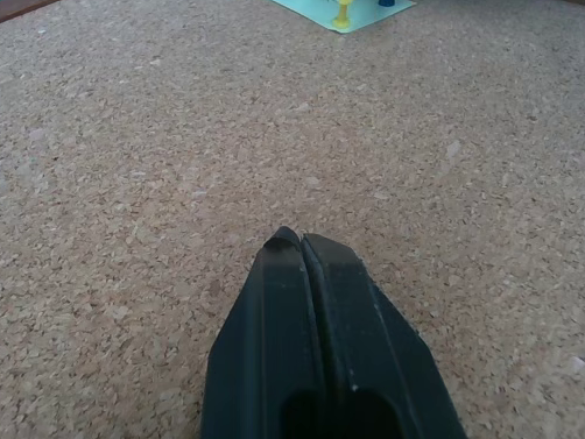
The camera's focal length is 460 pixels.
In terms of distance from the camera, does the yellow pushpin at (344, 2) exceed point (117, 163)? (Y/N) Y
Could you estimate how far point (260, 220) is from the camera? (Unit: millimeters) It's about 118mm away.
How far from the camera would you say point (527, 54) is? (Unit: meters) 0.186m or so.
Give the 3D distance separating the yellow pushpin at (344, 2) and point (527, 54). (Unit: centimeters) 7.7cm
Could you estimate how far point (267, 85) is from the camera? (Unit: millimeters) About 161mm from the camera.
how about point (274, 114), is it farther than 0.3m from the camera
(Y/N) N
